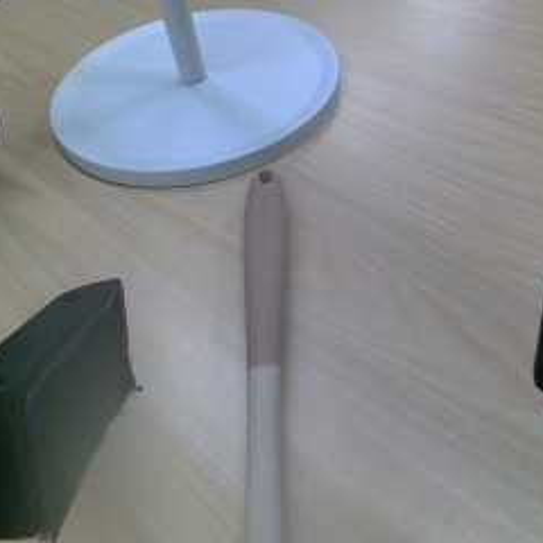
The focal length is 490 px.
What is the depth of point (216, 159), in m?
0.29
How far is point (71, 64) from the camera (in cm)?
40.9
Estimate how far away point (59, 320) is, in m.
0.08
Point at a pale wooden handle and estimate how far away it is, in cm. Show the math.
Location: (263, 220)
Endpoints: (245, 269), (286, 269)
Size in pixels = 286 - 245 = 41 px
True size ~ 2.0 cm
Distance from the camera = focal length * true size / size in pixels = 490 * 2.0 / 41 = 23.9 cm
